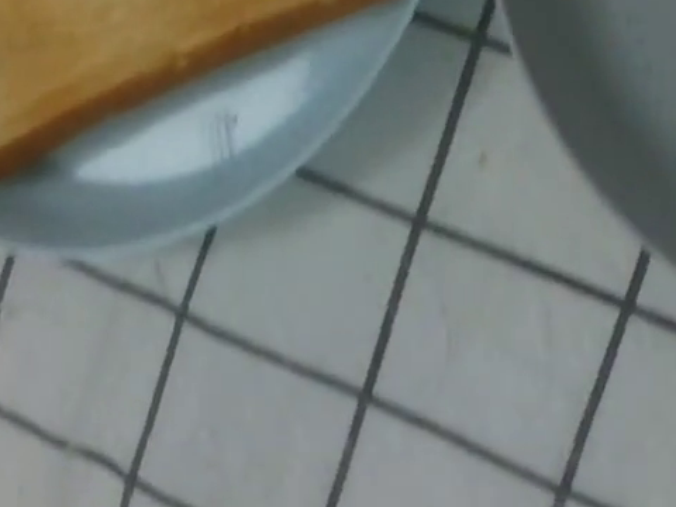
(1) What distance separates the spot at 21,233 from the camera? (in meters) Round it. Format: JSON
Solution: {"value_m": 0.30}
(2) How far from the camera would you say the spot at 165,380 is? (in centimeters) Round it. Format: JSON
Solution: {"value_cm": 30}
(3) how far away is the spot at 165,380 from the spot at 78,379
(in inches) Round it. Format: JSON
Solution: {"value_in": 1}
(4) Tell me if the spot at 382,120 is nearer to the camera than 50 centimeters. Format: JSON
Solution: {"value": true}
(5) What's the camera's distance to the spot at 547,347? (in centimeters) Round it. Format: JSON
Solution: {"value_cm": 27}
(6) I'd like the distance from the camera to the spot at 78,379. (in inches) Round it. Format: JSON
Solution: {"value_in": 12}
